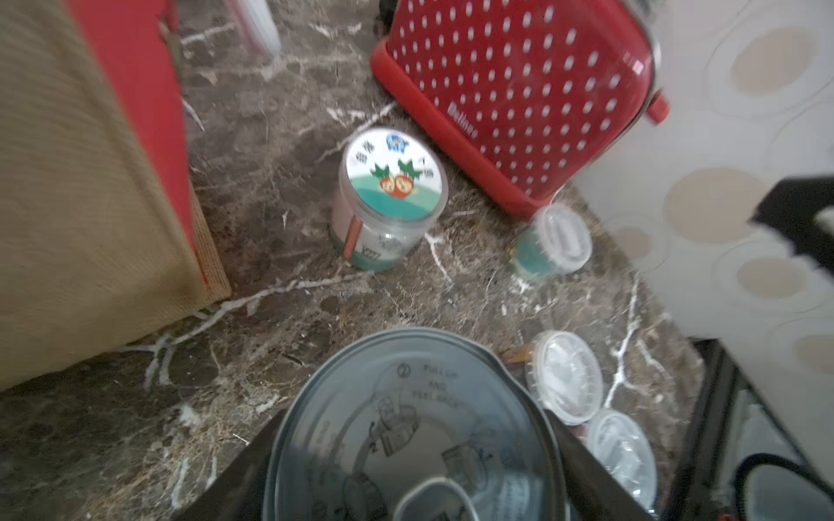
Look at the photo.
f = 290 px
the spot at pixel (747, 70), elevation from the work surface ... 0.189 m
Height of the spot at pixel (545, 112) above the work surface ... 0.117 m
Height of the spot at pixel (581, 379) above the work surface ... 0.063 m
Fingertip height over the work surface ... 0.153 m
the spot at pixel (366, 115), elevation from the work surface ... 0.000 m
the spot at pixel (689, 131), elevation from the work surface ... 0.121 m
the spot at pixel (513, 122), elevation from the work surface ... 0.091 m
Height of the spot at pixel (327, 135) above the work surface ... 0.000 m
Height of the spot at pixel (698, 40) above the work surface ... 0.176 m
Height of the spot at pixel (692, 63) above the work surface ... 0.161 m
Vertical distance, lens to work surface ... 0.253 m
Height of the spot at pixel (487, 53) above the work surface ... 0.116 m
